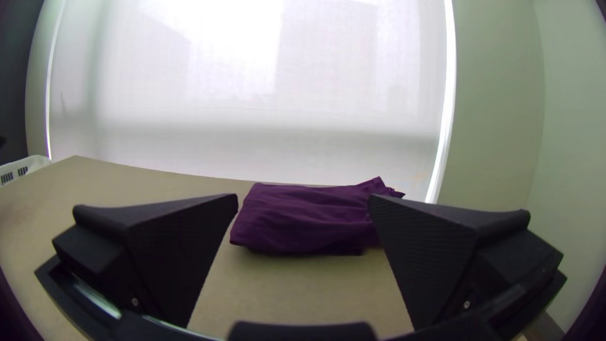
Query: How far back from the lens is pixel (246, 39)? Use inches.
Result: Roughly 22.4 in
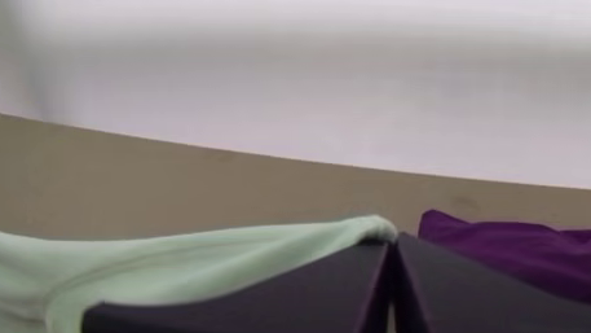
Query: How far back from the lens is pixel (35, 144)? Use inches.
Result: Roughly 26.1 in
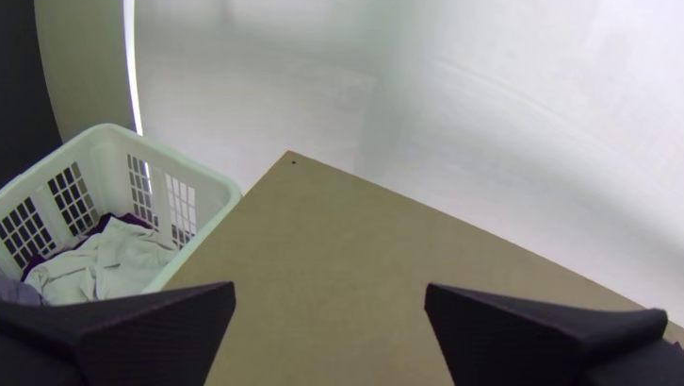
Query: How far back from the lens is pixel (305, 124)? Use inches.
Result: Roughly 21.5 in
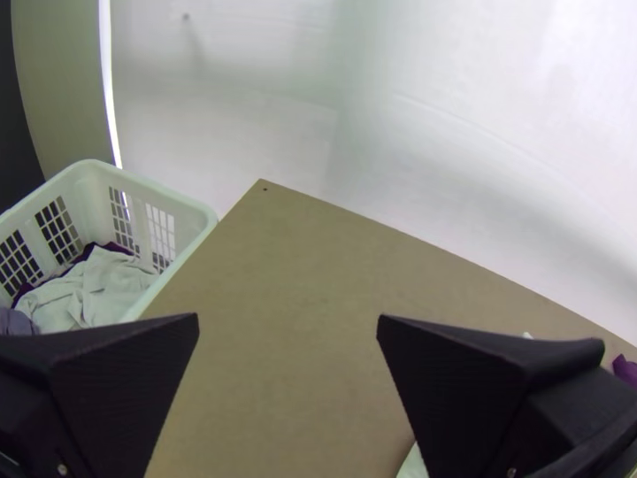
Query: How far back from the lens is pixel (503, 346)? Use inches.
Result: Roughly 2.2 in
